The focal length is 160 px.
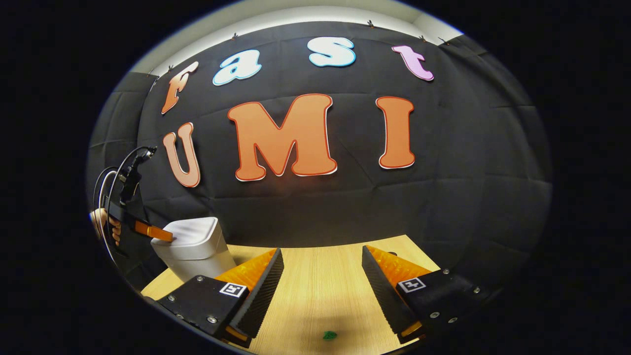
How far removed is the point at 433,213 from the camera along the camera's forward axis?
58.5 centimetres

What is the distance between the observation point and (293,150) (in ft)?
1.657

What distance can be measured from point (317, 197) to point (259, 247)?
0.406 meters

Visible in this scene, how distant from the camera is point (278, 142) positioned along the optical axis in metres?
0.497

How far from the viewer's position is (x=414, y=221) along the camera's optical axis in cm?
59.3

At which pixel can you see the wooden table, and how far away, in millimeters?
(320, 296), 331 millimeters

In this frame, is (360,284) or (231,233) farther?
(231,233)

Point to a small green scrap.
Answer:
[329, 335]

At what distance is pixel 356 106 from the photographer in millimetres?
473

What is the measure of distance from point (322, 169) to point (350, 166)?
0.096 m

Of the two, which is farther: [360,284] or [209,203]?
[209,203]

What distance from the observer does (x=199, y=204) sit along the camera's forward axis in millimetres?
556

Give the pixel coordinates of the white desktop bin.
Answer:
[193, 249]

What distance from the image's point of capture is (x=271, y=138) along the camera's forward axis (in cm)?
49.4

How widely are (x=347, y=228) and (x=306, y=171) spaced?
0.302 meters

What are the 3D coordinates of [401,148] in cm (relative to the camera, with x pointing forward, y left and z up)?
(50.8, -31.1, 13.7)

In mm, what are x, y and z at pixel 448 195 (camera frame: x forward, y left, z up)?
(559, -629, -78)

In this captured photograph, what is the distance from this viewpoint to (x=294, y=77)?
0.441 meters

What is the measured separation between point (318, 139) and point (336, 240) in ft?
1.470
